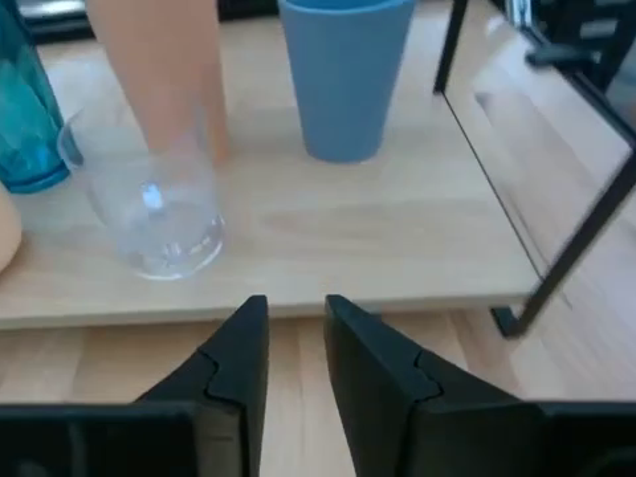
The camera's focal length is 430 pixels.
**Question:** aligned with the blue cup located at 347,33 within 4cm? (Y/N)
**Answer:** N

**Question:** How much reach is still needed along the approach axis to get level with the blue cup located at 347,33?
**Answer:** Still 154mm.

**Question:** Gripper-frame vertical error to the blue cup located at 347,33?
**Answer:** Move the gripper 82mm up.

